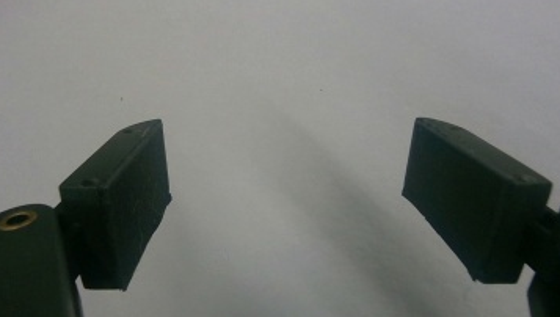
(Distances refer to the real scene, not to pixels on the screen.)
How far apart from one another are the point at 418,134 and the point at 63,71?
0.701ft

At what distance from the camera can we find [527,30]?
0.159 meters

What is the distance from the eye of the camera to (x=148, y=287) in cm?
14.4

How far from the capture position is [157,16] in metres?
0.210

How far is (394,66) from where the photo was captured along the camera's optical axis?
6.50 inches

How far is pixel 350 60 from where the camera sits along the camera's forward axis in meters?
0.171

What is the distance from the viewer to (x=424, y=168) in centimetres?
9.7

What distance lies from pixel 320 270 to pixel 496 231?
0.073m

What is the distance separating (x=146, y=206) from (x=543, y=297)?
8.7 centimetres

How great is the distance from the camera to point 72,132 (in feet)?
0.611

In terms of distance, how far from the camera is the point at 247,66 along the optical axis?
18.1 cm

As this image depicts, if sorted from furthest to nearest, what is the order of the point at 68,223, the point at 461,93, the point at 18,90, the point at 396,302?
the point at 18,90 → the point at 461,93 → the point at 396,302 → the point at 68,223

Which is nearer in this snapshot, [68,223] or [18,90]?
[68,223]

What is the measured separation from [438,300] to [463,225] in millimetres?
56

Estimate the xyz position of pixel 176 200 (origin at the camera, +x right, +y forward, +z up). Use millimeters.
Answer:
(-49, 158, -19)

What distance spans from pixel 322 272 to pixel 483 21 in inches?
5.53

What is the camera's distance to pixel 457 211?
0.280 ft

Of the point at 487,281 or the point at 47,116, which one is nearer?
the point at 487,281

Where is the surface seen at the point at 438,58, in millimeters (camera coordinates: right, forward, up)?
(75, 163, 47)

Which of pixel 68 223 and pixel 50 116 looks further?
pixel 50 116

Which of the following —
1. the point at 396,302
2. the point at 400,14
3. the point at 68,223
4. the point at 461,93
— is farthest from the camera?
the point at 400,14

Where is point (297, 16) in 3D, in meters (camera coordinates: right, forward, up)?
(0.010, 0.189, 0.080)
